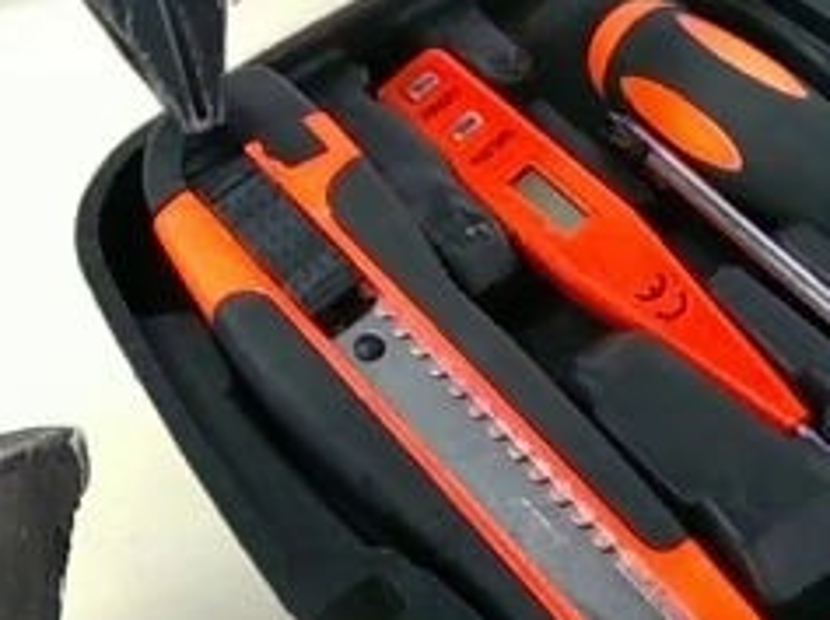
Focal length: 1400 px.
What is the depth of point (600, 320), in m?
0.23
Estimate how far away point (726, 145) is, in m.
0.24
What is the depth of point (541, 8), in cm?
27.4
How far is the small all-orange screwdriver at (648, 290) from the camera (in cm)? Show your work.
True span ≈ 1.5 cm
Edges: (616, 323), (681, 259)
Span in pixels = √((681 - 616)² + (323 - 259)²) = 91 px
Distance = focal length · true span / span in pixels = 1400 · 1.5 / 91 = 23.1 cm
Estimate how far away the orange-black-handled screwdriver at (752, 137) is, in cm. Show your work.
True span ≈ 2.4 cm
Edges: (718, 187), (796, 75)
Span in pixels = √((796 - 718)² + (187 - 75)²) = 136 px
Distance = focal length · true span / span in pixels = 1400 · 2.4 / 136 = 24.7 cm
